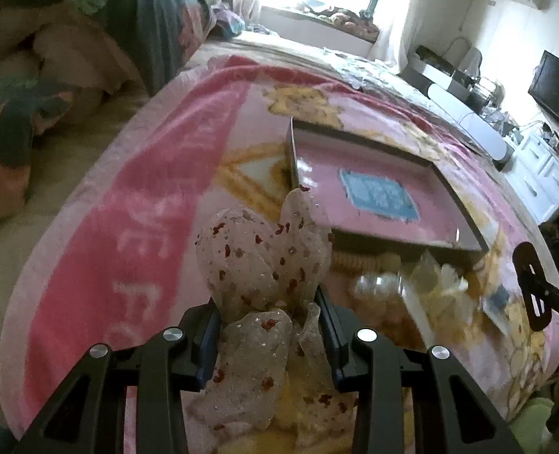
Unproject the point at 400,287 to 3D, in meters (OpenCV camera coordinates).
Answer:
(0.104, 0.052, 0.196)

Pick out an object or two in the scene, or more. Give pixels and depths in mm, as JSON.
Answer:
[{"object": "pink bear blanket", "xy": [137, 227], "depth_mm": 216}, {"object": "pink floor", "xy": [371, 195], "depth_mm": 337}]

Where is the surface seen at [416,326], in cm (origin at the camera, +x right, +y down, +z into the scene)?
(11.8, 8.4, 18.2)

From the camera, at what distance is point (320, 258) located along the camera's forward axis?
9.6 cm

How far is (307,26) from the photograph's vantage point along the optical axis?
207.8 cm

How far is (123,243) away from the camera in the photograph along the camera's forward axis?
0.654 feet

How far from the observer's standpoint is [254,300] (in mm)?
90

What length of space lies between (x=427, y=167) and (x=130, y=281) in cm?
51.8

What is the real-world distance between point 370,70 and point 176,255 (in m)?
1.557

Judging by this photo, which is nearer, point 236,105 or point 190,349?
point 190,349

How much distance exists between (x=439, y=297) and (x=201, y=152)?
0.332 m

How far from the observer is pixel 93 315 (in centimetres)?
15.0

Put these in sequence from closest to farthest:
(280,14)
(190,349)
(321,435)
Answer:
(190,349)
(321,435)
(280,14)

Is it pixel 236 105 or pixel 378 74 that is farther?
pixel 378 74

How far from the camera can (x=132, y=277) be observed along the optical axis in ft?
0.597

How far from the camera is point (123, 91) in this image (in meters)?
0.418

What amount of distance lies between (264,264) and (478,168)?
0.907m

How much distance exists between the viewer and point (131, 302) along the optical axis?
0.168 m
